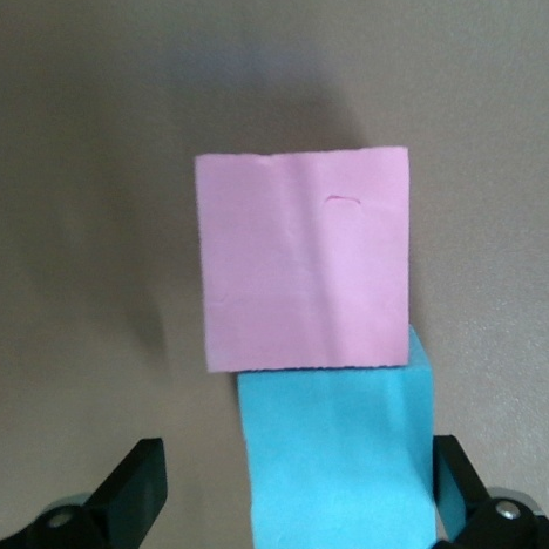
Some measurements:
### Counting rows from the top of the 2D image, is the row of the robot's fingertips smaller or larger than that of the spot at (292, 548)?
smaller

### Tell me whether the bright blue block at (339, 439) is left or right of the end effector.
right

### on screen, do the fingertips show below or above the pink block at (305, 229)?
below

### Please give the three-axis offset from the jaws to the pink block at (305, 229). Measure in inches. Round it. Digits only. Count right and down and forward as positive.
[0, -3, -1]

